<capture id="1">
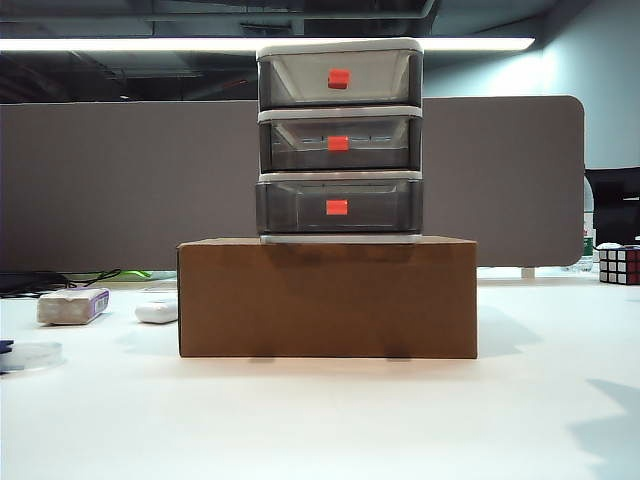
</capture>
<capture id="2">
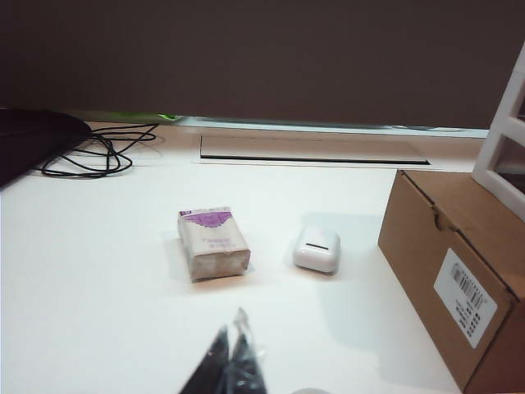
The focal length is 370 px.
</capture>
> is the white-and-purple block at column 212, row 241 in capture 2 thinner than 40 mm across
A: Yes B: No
B: No
